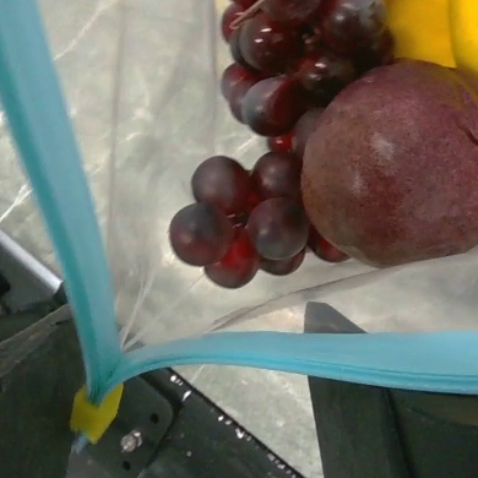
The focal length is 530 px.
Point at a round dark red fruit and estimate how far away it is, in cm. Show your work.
Pixel: (201, 233)
Edge pixels: (174, 252), (226, 217)
Span in pixels = √((226 − 174)² + (252 − 217)²) = 63 px
Physical span ≈ 2.2 cm
Depth = focal length × physical span / span in pixels = 530 × 2.2 / 63 = 18.5 cm
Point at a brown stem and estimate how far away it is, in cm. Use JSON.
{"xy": [244, 16], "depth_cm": 18.3}
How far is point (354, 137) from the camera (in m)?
0.139
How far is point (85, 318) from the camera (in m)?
0.109
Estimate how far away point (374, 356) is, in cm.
9.6
